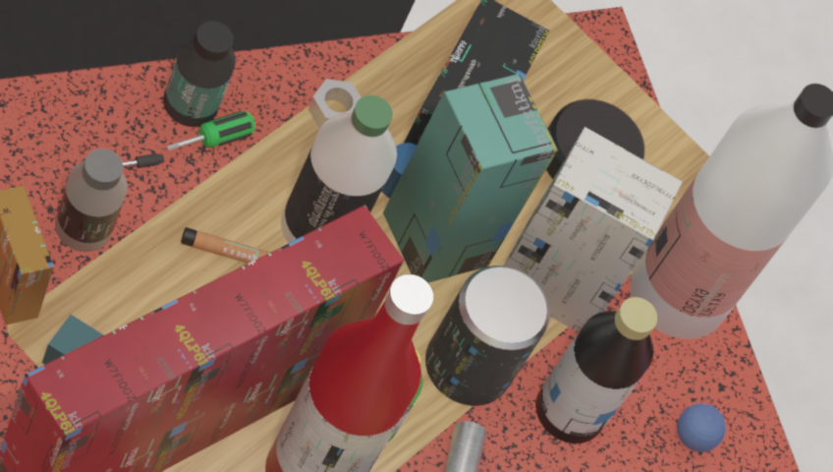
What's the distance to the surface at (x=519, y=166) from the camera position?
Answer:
approximately 2.14 metres
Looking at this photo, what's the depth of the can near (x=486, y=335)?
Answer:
approximately 2.14 metres
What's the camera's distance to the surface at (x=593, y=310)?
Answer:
approximately 2.26 metres
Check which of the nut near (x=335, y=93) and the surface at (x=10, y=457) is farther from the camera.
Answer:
the nut near (x=335, y=93)
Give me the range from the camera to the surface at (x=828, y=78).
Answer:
approximately 3.33 metres
